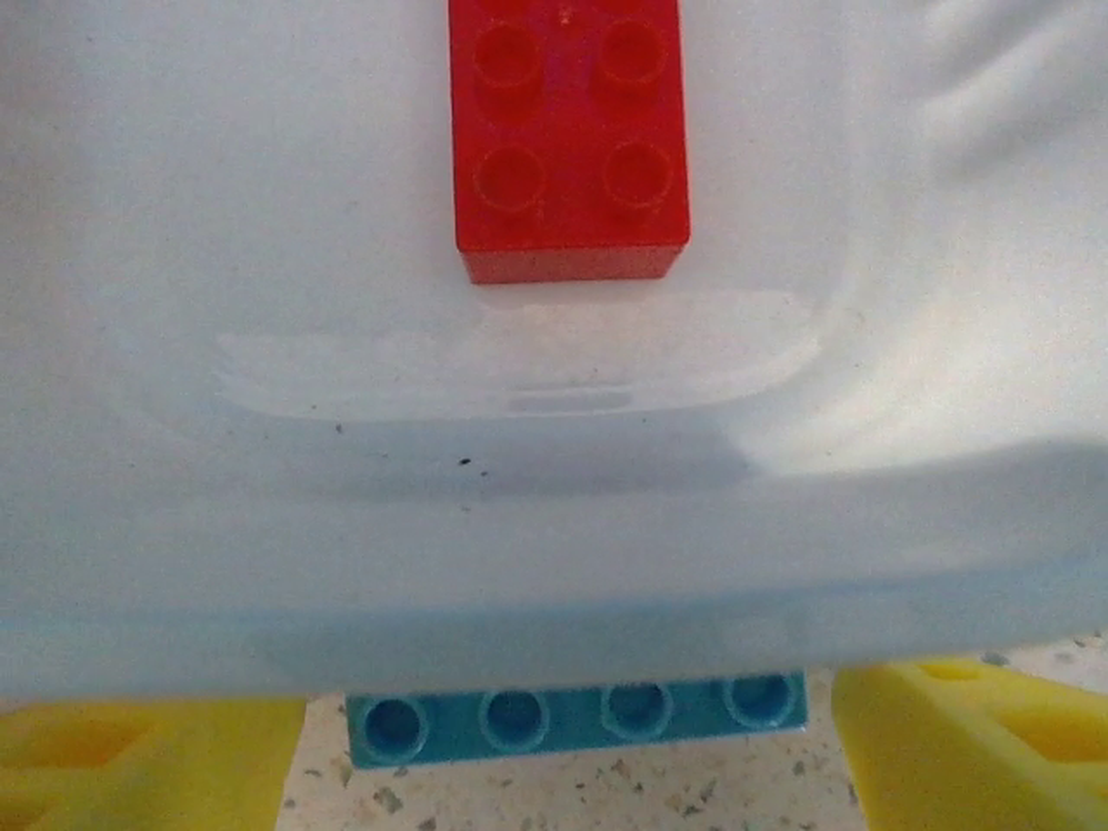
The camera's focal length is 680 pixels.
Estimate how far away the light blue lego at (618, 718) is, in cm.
9.2
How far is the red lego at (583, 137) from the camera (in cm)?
9.2
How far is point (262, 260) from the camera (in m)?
0.113
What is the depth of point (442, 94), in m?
0.111
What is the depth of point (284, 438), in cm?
11.3
